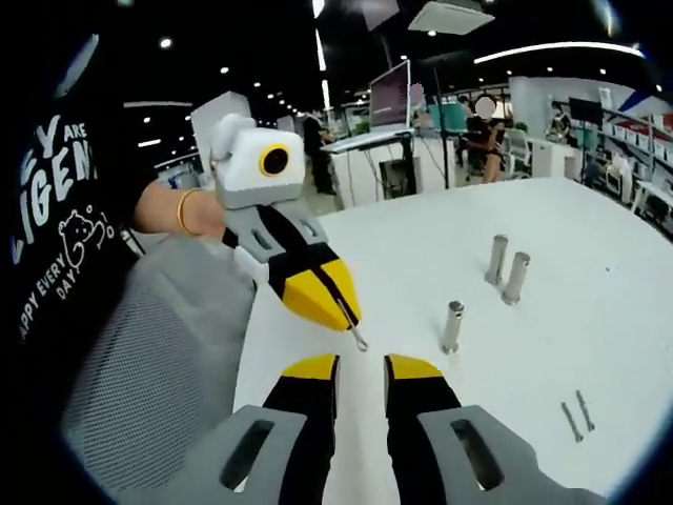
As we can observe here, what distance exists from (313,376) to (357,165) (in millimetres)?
2070

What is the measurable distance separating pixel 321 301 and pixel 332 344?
123 millimetres

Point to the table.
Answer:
(589, 315)

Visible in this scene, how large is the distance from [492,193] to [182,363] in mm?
754

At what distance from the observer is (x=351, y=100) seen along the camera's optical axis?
164.75 inches

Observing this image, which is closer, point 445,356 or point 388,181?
point 445,356

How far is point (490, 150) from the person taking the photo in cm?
167.2

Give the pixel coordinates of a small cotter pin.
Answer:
(359, 339)

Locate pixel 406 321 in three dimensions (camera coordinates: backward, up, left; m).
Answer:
(-0.240, -0.073, -0.063)

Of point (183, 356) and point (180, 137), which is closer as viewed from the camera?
point (183, 356)

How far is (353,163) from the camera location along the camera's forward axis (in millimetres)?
1941

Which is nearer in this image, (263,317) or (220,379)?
(220,379)

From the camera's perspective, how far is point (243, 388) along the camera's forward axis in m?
0.193

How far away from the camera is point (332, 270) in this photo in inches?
5.97

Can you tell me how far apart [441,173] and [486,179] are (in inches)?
18.60

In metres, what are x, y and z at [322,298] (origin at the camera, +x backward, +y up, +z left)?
(-0.134, -0.025, 0.017)

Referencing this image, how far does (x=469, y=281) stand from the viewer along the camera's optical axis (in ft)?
0.883

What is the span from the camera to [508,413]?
0.117 m

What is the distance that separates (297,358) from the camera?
224 mm
